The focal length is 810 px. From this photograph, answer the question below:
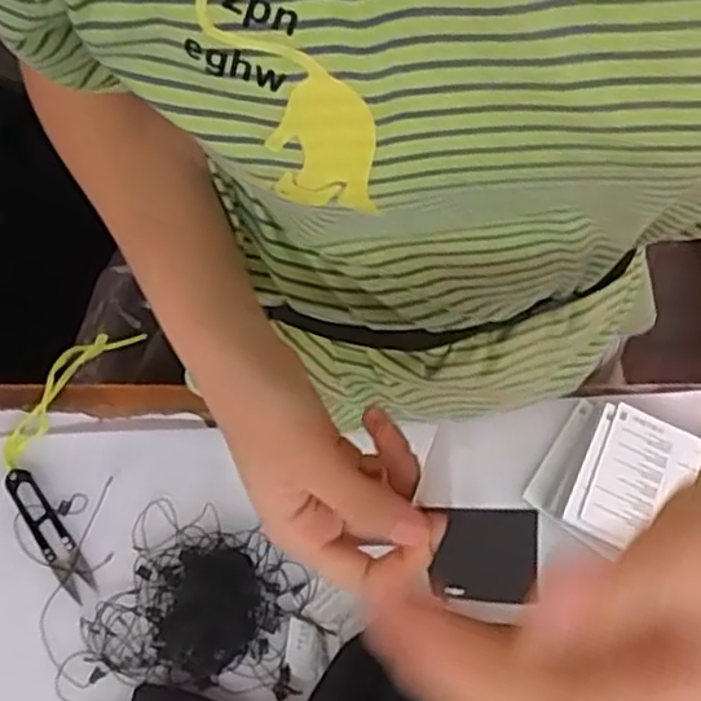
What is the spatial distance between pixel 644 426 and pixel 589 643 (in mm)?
416

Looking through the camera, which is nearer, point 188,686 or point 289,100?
point 289,100

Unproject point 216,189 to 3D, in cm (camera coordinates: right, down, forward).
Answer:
(-6.8, -8.2, 40.7)

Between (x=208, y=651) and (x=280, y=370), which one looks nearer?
(x=280, y=370)

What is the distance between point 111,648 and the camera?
0.545 meters

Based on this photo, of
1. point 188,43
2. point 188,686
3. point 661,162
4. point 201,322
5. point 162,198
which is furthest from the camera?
point 188,686

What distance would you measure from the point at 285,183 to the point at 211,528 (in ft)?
1.109

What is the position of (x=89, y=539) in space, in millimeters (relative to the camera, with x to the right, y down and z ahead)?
(-183, 133, 560)

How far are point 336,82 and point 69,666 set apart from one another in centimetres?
45.5

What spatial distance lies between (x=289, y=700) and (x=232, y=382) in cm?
30.7

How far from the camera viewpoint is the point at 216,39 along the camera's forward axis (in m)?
0.243

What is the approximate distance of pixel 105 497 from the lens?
0.567 m

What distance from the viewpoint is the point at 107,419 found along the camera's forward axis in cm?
58.6

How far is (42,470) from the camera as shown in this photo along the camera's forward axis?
0.566 m

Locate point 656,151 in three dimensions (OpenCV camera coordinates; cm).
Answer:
(10.4, -6.7, 27.7)

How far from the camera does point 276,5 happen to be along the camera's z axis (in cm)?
23.5

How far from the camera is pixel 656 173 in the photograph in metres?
0.292

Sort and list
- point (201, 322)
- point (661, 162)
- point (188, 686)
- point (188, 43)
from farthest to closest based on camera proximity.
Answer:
point (188, 686) > point (201, 322) > point (661, 162) > point (188, 43)

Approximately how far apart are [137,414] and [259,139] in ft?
1.191

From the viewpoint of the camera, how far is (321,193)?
0.945 ft

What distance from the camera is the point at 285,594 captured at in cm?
56.3

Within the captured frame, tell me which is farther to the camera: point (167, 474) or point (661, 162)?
point (167, 474)

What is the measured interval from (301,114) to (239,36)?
3.2cm
